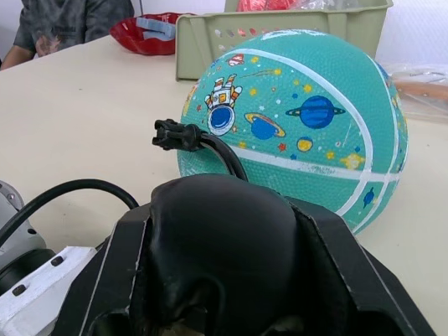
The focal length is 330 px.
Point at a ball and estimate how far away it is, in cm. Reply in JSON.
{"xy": [302, 105], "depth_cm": 18.4}
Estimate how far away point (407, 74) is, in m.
0.48
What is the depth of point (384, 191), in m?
0.20
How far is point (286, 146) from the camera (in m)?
0.19
